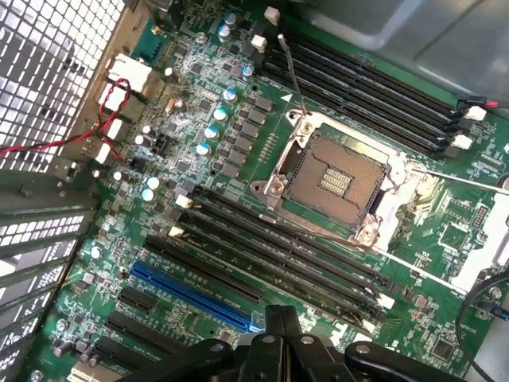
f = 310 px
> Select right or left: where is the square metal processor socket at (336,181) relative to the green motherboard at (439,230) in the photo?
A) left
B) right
A) left
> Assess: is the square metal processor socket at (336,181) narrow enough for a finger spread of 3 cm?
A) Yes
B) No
B) No
